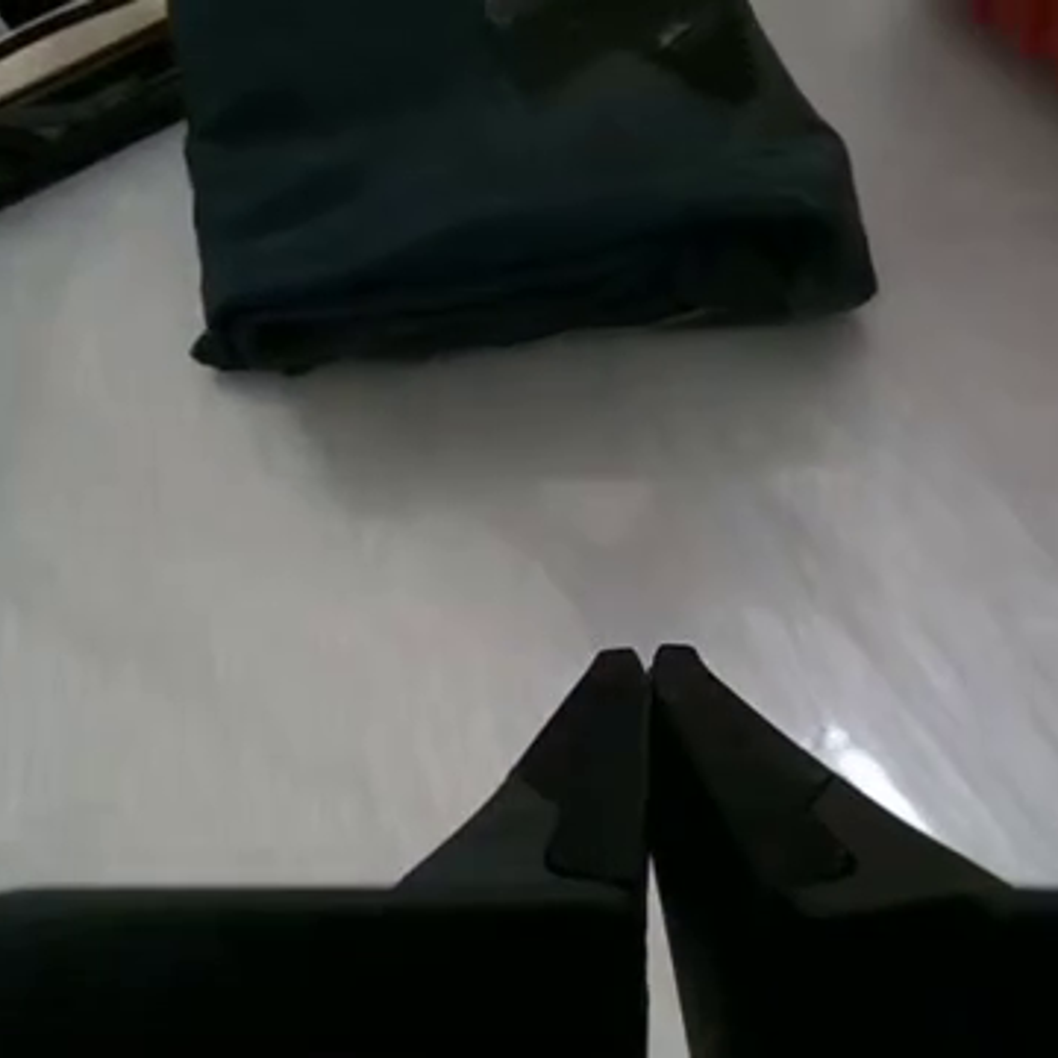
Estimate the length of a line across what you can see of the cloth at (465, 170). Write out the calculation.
Physical size ≈ 26.0 cm
Edges: (195, 189), (840, 144)
Size in the image = √((840 − 195)² + (189 − 144)²) = 647 px
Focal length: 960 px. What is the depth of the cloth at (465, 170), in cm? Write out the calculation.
Distance from the camera = focal length × physical size ÷ size in the image = 960 × 26.0 ÷ 647 = 38.6 cm
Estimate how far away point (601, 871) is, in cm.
5.9
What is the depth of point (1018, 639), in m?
0.313
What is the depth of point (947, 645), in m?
0.317
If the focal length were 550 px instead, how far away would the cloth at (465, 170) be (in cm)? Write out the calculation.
Distance from the camera = focal length × physical size ÷ size in the image = 550 × 26.0 ÷ 647 = 22.1 cm
